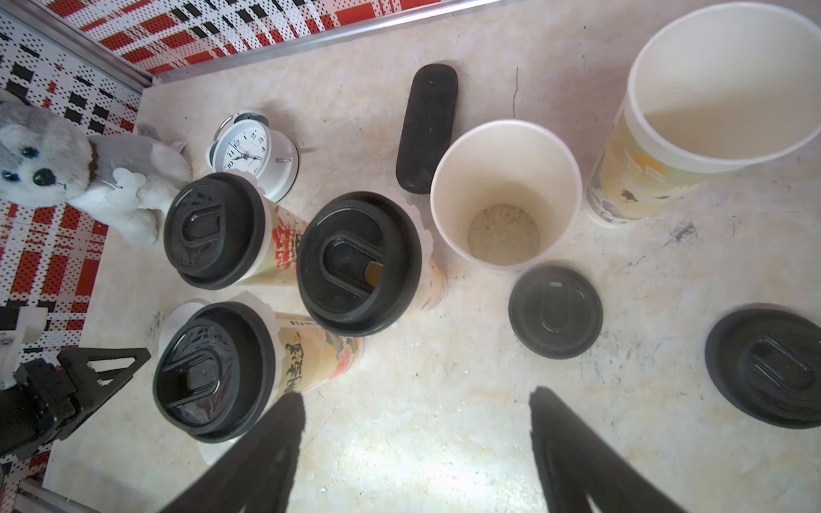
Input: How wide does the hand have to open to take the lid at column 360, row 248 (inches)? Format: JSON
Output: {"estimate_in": 3.2}
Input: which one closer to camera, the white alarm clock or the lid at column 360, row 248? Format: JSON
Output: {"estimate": "lid"}
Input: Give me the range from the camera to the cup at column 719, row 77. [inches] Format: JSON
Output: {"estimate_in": 6.9}
